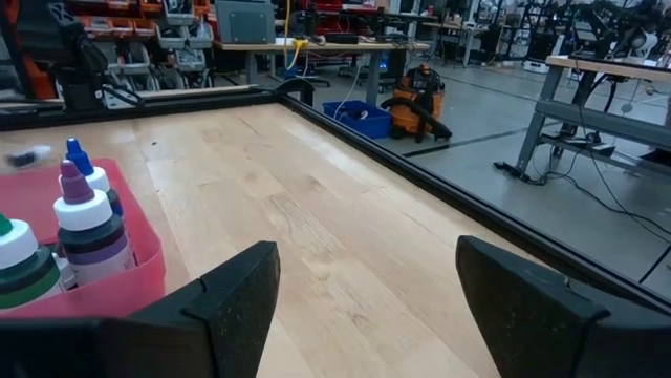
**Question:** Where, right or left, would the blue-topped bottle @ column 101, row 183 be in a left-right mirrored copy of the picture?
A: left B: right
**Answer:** B

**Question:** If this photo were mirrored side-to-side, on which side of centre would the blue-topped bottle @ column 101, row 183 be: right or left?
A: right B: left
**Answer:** A

